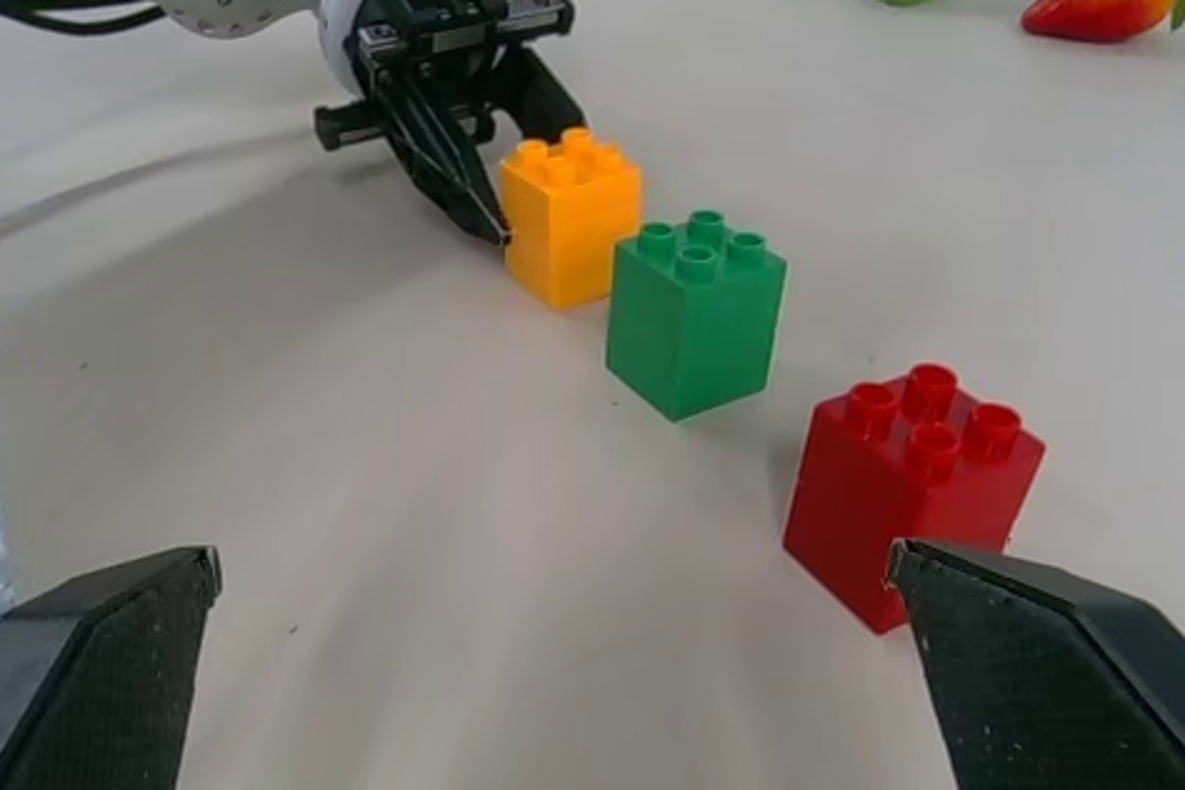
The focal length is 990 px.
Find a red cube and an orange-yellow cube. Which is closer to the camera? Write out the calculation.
Red cube: at (913, 458), depth ≈ 17.4 cm
Orange-yellow cube: at (573, 196), depth ≈ 27.7 cm
Depths: 17.4 < 27.7
Answer: red cube
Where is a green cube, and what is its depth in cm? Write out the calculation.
Location: (696, 296)
Edge pixels: (684, 415), (707, 211)
Size in pixels = √((707 − 684)² + (415 − 211)²) = 205 px
Actual size ≈ 5.2 cm
Depth = focal length × actual size / size in pixels = 990 × 5.2 / 205 = 25.1 cm
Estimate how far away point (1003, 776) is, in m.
0.083
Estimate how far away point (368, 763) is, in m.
0.175
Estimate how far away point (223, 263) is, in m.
0.329
